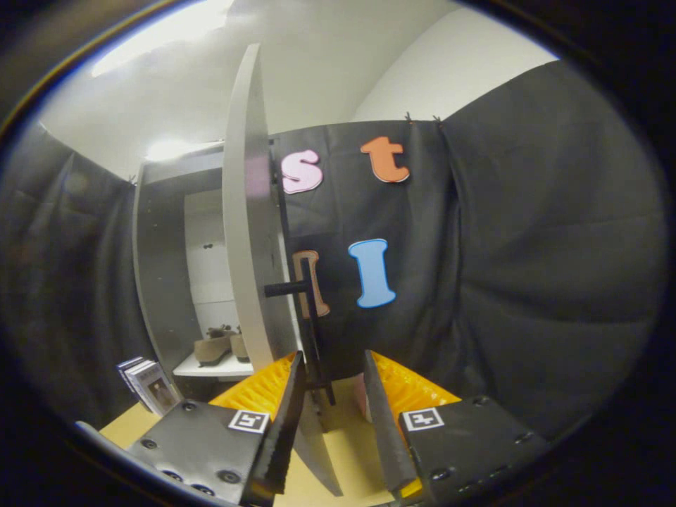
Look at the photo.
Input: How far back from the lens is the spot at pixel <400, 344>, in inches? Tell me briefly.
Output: Around 35.0 in.
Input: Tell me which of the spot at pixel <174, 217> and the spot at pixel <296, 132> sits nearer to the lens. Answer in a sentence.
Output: The spot at pixel <174, 217> is closer.
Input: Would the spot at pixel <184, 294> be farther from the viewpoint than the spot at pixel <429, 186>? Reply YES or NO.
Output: NO
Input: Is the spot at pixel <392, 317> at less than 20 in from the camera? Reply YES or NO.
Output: NO
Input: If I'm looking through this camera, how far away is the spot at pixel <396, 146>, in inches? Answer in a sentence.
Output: Its depth is about 35.7 in.
